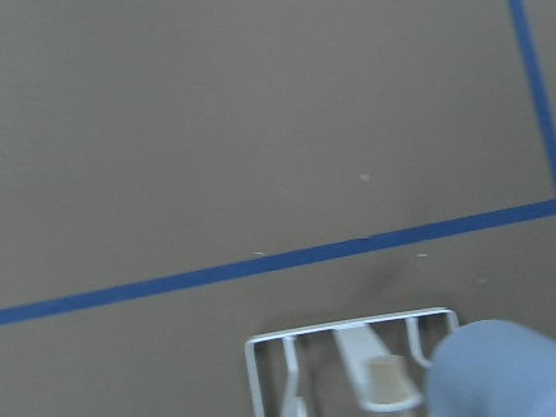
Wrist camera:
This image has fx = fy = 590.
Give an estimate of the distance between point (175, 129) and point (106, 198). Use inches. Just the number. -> 2.5
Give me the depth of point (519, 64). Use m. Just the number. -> 0.357
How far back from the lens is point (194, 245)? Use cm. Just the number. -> 38.8
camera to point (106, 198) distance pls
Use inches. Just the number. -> 15.5
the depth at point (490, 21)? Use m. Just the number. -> 0.358
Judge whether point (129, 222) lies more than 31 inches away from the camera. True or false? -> false
